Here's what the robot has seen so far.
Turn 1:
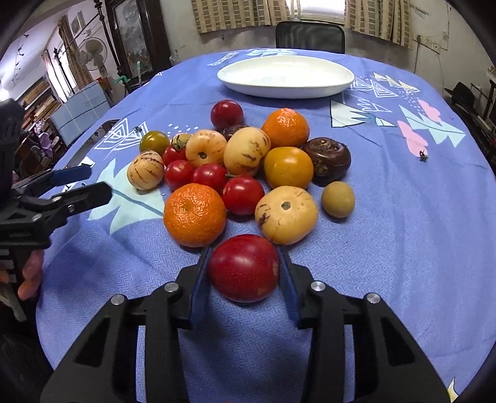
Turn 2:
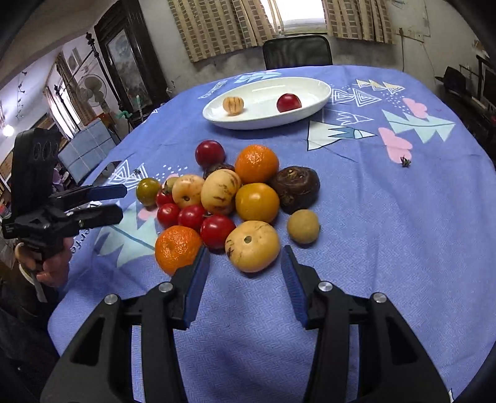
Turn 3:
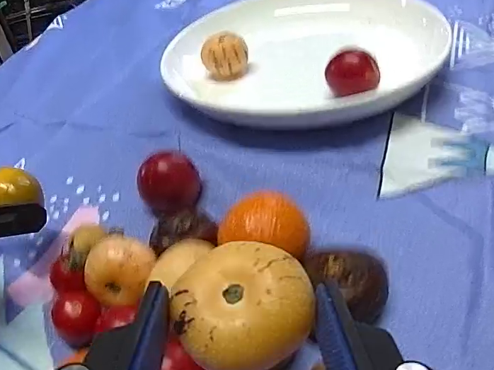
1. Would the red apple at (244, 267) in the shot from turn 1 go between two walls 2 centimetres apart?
no
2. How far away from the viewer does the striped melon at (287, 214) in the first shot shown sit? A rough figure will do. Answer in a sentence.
Looking through the camera, the striped melon at (287, 214) in the first shot shown is about 12 centimetres away.
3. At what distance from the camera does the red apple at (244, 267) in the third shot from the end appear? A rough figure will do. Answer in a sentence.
Relative to the camera, the red apple at (244, 267) in the third shot from the end sits at a depth of 9 centimetres.
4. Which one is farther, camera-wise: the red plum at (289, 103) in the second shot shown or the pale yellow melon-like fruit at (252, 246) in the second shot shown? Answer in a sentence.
Of the red plum at (289, 103) in the second shot shown and the pale yellow melon-like fruit at (252, 246) in the second shot shown, the more remote from the camera is the red plum.
